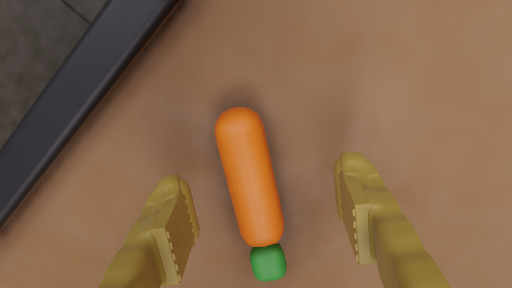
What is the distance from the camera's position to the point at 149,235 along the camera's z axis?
139mm

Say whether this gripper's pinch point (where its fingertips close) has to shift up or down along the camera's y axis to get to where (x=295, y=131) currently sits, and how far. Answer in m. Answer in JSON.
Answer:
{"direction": "up", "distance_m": 0.031}

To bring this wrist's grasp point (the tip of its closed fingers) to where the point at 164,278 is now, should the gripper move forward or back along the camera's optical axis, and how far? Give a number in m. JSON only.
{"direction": "back", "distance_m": 0.030}

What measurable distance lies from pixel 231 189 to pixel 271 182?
0.065 feet

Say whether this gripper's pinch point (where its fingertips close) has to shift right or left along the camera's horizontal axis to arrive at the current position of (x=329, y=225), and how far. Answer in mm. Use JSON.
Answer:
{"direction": "right", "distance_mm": 37}

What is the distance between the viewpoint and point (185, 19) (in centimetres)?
18.4

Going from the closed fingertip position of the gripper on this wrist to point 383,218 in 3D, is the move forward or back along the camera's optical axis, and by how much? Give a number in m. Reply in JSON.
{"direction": "back", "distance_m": 0.048}

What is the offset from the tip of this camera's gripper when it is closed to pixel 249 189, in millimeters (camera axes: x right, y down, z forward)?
(-7, -3, 12)

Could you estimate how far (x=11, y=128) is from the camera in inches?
42.60

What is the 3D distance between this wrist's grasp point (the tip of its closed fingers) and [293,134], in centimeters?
4.3

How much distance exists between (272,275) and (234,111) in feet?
0.281

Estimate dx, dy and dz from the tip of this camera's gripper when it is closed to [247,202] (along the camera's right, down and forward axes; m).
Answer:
(-0.008, 0.004, 0.014)

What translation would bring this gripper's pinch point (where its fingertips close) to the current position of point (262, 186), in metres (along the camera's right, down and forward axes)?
(-0.001, -0.004, 0.012)

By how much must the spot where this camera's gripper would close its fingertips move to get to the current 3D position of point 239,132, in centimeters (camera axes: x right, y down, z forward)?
(-1.1, -3.0, 0.3)

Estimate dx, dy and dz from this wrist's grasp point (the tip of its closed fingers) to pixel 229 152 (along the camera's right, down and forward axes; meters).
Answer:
(-0.016, -0.020, 0.007)

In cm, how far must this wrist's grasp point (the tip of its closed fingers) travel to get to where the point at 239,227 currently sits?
3.3

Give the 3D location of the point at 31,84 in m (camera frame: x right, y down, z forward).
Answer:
(-0.593, -0.157, 1.038)

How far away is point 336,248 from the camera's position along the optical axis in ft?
0.737

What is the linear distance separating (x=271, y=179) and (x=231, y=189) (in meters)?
0.020

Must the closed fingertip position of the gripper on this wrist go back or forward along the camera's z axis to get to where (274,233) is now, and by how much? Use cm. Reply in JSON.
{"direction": "forward", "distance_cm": 2.1}
